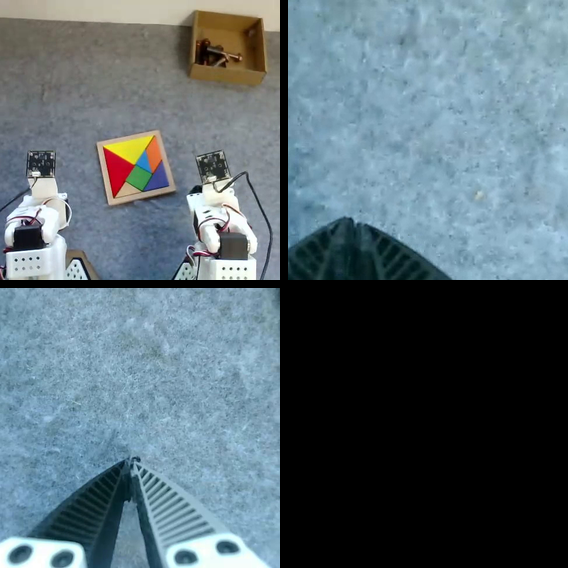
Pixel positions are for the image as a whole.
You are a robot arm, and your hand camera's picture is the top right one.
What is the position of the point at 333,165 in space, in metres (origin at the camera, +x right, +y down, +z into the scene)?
(-0.034, 0.009, 0.160)

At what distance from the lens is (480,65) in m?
0.186

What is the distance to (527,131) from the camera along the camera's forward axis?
0.183m

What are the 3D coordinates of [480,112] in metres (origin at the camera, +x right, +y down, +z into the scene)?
(0.021, -0.011, 0.180)

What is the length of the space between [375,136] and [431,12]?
0.058m

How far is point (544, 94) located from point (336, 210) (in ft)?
0.314

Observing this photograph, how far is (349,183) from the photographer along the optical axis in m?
0.160

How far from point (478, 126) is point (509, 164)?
0.061ft

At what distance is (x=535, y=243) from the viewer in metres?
0.172

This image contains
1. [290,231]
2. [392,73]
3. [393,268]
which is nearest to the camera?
[393,268]

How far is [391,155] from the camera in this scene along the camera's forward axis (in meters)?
0.167

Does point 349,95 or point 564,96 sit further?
point 564,96

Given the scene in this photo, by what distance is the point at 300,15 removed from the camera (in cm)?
17.2

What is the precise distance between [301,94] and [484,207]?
0.261ft

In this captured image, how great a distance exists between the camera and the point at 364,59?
17.3 cm

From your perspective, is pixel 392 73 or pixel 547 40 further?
pixel 547 40

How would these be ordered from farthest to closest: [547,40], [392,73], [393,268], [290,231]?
[547,40] > [392,73] > [290,231] > [393,268]

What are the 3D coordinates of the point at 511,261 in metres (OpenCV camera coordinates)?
(0.030, 0.044, 0.168)

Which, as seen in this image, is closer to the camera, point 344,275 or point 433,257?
point 344,275

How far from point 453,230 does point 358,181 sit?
0.039 meters

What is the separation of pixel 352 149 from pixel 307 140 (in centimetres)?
1.6

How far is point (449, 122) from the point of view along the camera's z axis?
17.6 centimetres

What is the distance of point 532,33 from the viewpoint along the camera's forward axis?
196mm
